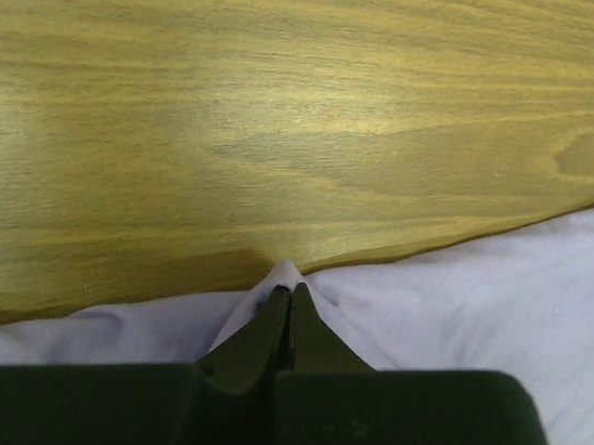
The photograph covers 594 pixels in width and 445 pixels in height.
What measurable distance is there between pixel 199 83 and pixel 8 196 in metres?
0.066

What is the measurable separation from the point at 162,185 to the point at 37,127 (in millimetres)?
38

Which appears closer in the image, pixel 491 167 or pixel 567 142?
pixel 491 167

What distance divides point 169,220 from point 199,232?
12mm

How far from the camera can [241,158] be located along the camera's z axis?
15.2 centimetres

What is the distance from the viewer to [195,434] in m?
0.037

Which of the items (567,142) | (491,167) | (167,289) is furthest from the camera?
(567,142)

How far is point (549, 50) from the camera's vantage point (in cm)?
20.6

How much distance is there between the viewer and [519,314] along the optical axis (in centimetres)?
24.7

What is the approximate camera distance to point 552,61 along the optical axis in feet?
0.686

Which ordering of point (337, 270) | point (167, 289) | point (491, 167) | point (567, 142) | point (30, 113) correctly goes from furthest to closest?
1. point (567, 142)
2. point (491, 167)
3. point (337, 270)
4. point (167, 289)
5. point (30, 113)

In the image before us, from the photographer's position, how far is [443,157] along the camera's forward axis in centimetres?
19.4

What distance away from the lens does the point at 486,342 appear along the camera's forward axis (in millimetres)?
240

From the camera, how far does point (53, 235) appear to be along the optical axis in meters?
0.132

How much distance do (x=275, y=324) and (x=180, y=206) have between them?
0.065m

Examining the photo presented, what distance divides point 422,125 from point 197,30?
0.326 feet

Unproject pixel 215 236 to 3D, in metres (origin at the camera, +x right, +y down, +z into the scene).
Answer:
(-0.030, 0.005, 0.155)

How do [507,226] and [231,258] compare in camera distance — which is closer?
[231,258]

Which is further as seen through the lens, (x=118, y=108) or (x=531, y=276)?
(x=531, y=276)

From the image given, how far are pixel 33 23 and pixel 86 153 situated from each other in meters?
0.036

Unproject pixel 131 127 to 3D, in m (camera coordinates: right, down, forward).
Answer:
(-0.052, -0.030, 0.135)

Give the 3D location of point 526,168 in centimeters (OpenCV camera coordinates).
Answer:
(12.1, -2.9, 22.0)

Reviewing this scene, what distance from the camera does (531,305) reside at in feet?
0.819
